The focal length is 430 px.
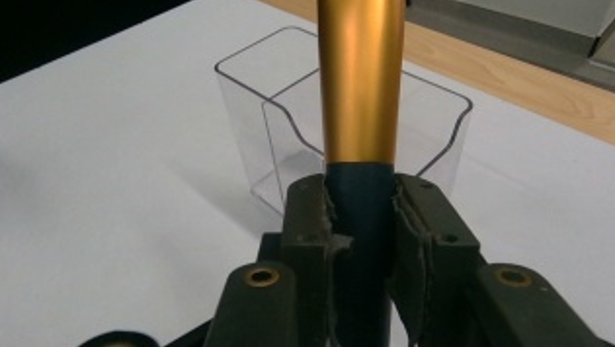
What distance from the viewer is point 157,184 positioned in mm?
323

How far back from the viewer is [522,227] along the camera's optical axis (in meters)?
0.26

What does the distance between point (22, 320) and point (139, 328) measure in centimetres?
7.4

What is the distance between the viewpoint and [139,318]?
0.24 metres

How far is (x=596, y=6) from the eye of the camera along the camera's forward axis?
57.22 inches

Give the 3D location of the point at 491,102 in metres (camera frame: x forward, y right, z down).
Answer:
(0.354, 0.154, -0.060)

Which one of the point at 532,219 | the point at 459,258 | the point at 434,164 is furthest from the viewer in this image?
the point at 532,219

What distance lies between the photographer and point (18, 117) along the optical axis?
0.40m

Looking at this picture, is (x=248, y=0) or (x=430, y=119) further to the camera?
(x=248, y=0)

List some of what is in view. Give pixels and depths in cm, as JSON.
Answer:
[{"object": "makeup brush", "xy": [362, 65], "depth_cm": 8.4}]

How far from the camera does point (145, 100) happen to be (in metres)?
0.40

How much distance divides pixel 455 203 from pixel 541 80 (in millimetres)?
205

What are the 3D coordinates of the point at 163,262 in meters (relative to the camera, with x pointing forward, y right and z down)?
(0.271, -0.092, 0.057)

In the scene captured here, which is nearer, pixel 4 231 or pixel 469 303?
pixel 469 303

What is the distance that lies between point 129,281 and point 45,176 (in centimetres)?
13.9

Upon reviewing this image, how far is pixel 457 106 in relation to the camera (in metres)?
0.20

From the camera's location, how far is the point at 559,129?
32.3 centimetres

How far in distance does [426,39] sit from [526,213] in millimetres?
269
